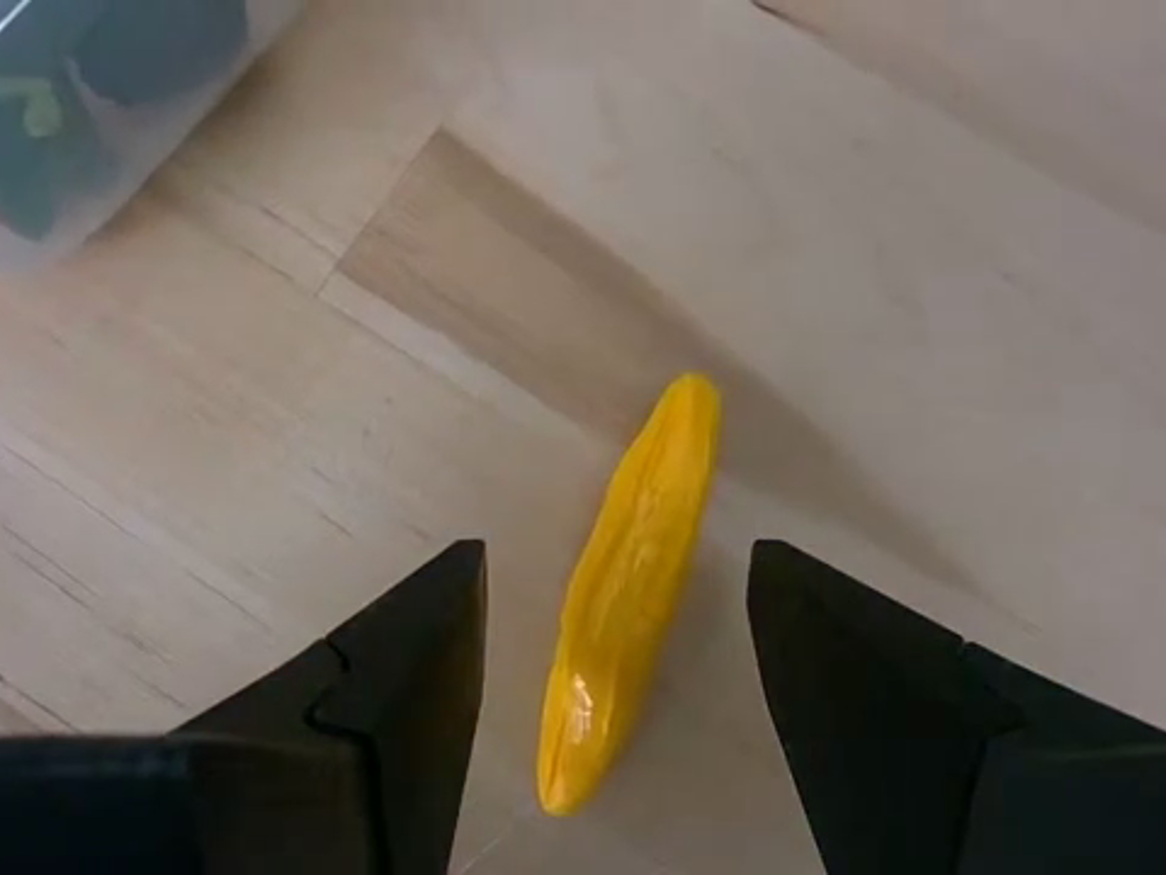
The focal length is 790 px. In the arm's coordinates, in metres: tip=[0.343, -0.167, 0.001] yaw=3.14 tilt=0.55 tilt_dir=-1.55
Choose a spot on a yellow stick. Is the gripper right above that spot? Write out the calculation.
Yellow stick: pixel (627, 591)
Spot straight below the gripper: (632, 582)
Gap right in the image ≈ -0.001 m
Gap up in the image ≈ -0.001 m
Image right, in the arm's axes = (cos(yaw), sin(yaw)) = (cos(3.14), sin(3.14)) = (-1.000, 0.002)
Image up, in the arm's axes = (-sin(yaw), cos(yaw)) = (-0.002, -1.000)
Move = gap right × image right + gap up × image up = -0.001 × (-1.000, 0.002) + (-0.001) × (-0.002, -1.000) = (0.001, 0.001) m
Goal = tip + move = (0.343, -0.167) + (0.001, 0.001) = (0.344, -0.166) m
Length of the move = √(0.001² + 0.001²) = 0.001 m
Lined up (within 0.02 m)? 0.001 < 0.02, so yes
